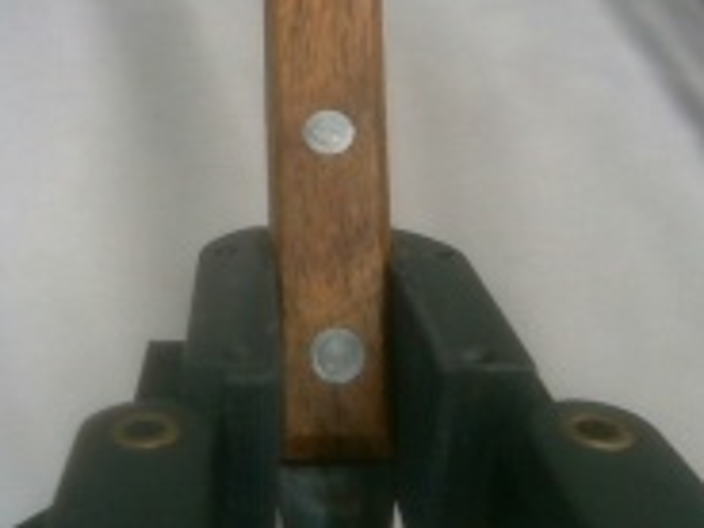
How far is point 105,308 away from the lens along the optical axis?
15.3 cm

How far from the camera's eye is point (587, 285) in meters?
0.174

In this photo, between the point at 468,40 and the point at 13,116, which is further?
the point at 468,40

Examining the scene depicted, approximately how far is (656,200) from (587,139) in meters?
0.019

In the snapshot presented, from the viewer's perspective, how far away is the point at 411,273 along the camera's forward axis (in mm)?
88

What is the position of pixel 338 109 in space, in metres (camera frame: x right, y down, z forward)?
(-0.002, -0.016, 0.087)

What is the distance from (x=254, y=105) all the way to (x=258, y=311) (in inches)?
4.12

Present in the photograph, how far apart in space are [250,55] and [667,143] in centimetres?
9.4

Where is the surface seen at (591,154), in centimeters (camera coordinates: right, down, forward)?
(5.1, -2.4, 18.7)

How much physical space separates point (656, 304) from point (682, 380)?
16mm

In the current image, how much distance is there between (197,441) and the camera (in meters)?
0.066

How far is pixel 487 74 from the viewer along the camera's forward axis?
191mm

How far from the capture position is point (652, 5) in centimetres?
20.8

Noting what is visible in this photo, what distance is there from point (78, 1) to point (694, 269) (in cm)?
14.4

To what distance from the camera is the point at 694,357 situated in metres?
0.172

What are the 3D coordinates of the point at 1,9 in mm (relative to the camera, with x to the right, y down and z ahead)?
(-78, -57, 175)

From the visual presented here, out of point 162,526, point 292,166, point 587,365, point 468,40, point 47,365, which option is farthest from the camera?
point 468,40

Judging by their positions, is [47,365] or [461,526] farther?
[47,365]

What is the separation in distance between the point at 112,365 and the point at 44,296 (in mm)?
19

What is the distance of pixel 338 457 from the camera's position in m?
0.085

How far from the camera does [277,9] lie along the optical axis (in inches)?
3.42

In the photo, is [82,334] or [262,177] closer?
[82,334]

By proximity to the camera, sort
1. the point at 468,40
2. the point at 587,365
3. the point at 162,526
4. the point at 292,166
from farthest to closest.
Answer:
the point at 468,40 > the point at 587,365 > the point at 292,166 > the point at 162,526
